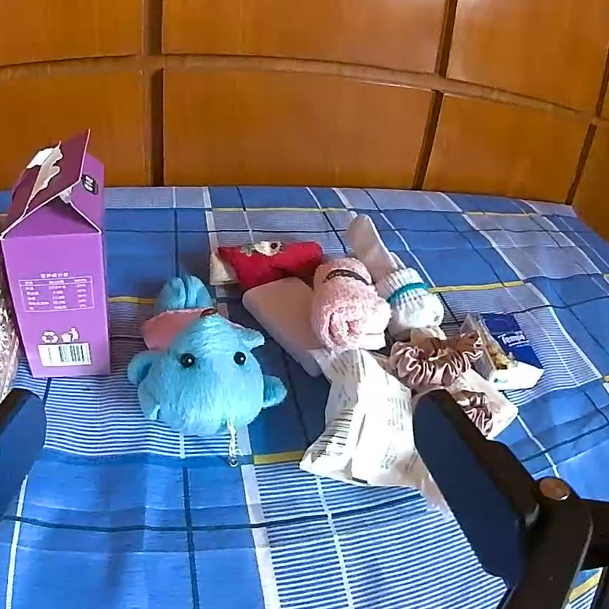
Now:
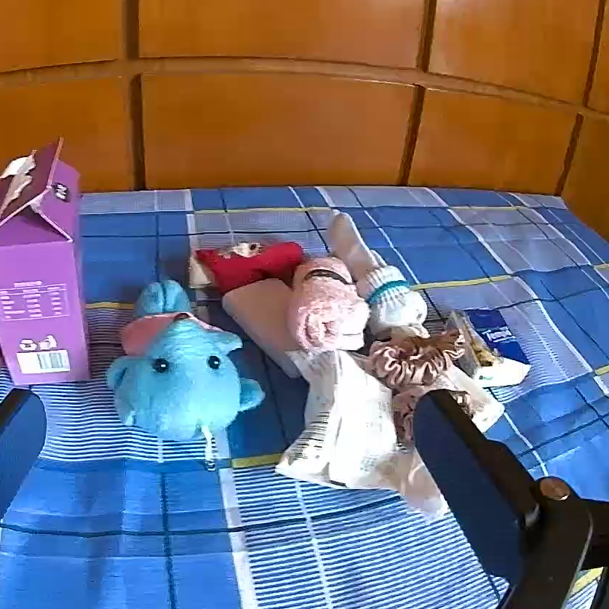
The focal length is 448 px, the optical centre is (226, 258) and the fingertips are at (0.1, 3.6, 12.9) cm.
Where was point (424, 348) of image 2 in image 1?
[443, 350]
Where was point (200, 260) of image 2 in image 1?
[221, 257]
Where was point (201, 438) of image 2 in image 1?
[225, 433]
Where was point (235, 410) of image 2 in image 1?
[258, 407]
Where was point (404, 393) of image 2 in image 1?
[423, 393]
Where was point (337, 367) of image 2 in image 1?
[360, 366]
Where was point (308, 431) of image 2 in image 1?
[330, 428]
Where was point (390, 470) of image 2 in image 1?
[409, 468]
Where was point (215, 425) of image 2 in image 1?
[239, 421]
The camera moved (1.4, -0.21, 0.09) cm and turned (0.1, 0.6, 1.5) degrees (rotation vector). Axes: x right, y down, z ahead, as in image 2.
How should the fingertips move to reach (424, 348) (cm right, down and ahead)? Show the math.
Match in image 1: (443, 350)
Lens distortion: too large to triangulate
Estimated depth ~ 28.6 cm
Right of the camera ~ 13.8 cm
Down from the camera ~ 6.3 cm
Offset = (right, down, depth) - fingertips = (13.8, 6.3, 28.6) - (0.1, 3.6, 12.9) = (13.7, 2.7, 15.7) cm
If I closed now, would that point be between the fingertips? no
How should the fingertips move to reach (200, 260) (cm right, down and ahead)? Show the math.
Match in image 1: (221, 257)
Lens distortion: small
Corrected for the turn = (221, 257) rotated by (-0.1, -0.6, -1.5) degrees = (216, 258)
Disparity in x = 216 - 200 = 16 px
Pixels from centre = 216 - 226 = -10 px
Depth = (focal length * move right - pixels from centre * move ahead) / disparity = (448 * 1.4 - (-10) * 0.09) / 16 = (627.2 - (-0.9)) / 16 = 628.1 / 16 = 39.3 cm
Right of the camera = (x - centre x) * depth / focal length = (200 - 226) * 39.3 / 448 = -2.3 cm
Down from the camera = (y - centre y) * depth / focal length = (260 - 258) * 39.3 / 448 = 0.2 cm
Offset = (right, down, depth) - fingertips = (-2.3, 0.2, 39.3) - (0.1, 3.6, 12.9) = (-2.4, -3.4, 26.4) cm
If I closed now, would that point be between the fingertips? no
